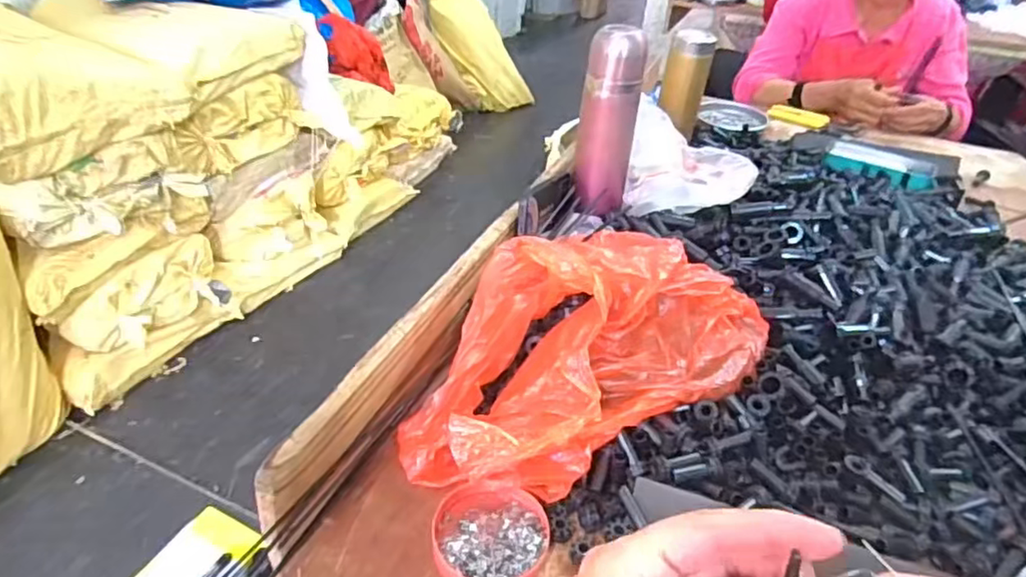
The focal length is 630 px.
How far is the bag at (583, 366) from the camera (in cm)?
52.5
